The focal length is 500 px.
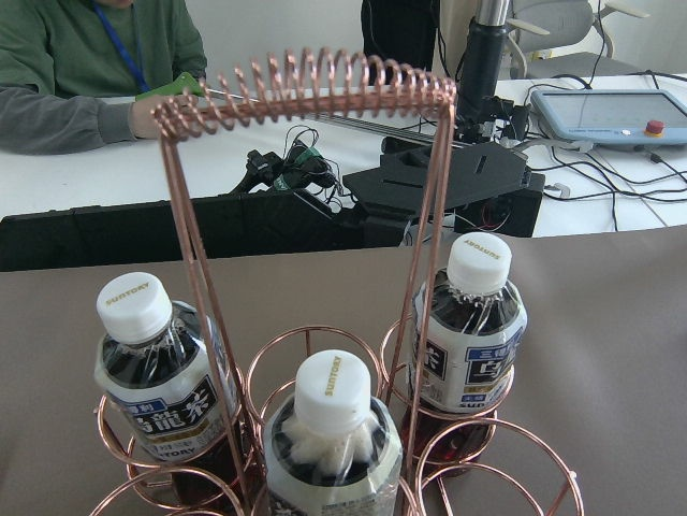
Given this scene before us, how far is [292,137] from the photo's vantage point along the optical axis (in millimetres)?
988

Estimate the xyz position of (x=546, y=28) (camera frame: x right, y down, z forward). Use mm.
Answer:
(864, -989, 2122)

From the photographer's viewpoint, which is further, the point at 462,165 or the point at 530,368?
the point at 462,165

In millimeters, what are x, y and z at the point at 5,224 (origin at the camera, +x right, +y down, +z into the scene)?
(-371, -40, 547)

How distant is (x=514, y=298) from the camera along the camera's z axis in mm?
270

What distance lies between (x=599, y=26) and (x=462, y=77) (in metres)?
1.601

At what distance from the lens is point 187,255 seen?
0.174m

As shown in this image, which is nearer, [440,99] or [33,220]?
[440,99]

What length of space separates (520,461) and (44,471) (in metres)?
0.370

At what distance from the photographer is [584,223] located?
0.790 metres

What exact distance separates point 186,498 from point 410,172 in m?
0.471

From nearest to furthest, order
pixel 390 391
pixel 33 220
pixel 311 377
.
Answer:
pixel 311 377 < pixel 390 391 < pixel 33 220

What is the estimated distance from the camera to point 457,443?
0.341 metres

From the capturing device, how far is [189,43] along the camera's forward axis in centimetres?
138.1

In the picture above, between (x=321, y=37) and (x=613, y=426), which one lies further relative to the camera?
(x=321, y=37)

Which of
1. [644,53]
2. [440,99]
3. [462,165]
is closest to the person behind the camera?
[440,99]

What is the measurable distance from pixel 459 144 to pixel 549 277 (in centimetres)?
35.2

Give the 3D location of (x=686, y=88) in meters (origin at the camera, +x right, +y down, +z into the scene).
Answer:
(0.802, -0.403, 1.162)

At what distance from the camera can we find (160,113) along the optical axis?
143 mm

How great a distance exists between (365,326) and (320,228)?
172 mm

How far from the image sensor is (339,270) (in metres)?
0.552

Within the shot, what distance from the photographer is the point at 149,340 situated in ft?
0.789

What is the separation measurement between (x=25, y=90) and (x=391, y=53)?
88.9cm
